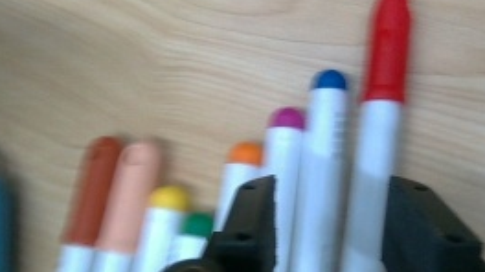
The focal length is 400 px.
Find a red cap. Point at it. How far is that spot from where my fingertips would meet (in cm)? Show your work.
Where the fingertips would meet: pixel (323, 215), depth ≈ 11.2 cm
Red cap: pixel (390, 35), depth ≈ 14.5 cm
Forward = object depth − fingertip depth = 14.5 − 11.2 = 3.3 cm
Right of the fingertips ≈ 2.7 cm
Down from the fingertips ≈ -6.4 cm
Straight-line distance = √(forward² + right² + down²) = √(3.3² + 2.7² + (-6.4)²) = 7.7 cm
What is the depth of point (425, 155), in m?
0.15
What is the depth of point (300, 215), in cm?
14.4
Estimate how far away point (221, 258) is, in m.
0.08
